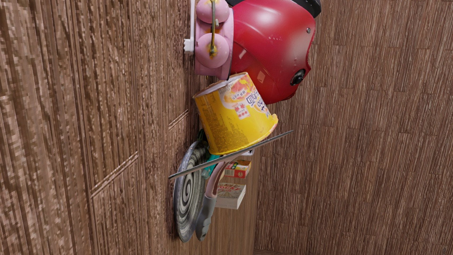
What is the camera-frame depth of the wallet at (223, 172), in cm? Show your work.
Edge pixels: (214, 155), (221, 179)
Real size across the view ≈ 6.6 cm
Size in the image = √((221 - 214)² + (179 - 155)²) = 25 px
Focal length ≈ 320 px
Depth = focal length × real size / size in the image = 320 × 6.6 / 25 = 84.5 cm
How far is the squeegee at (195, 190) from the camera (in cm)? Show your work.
Edge pixels: (291, 130), (200, 241)
Real size across the view ≈ 24.5 cm
Size in the image = √((291 - 200)² + (241 - 130)²) = 144 px
Depth = focal length × real size / size in the image = 320 × 24.5 / 144 = 54.4 cm
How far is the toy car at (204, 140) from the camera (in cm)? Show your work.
Edge pixels: (199, 130), (210, 160)
Real size across the view ≈ 6.5 cm
Size in the image = √((210 - 199)² + (160 - 130)²) = 32 px
Depth = focal length × real size / size in the image = 320 × 6.5 / 32 = 65.0 cm
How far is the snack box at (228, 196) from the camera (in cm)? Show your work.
Edge pixels: (217, 191), (245, 194)
Real size across the view ≈ 6.9 cm
Size in the image = √((245 - 217)² + (194 - 191)²) = 28 px
Depth = focal length × real size / size in the image = 320 × 6.9 / 28 = 78.9 cm
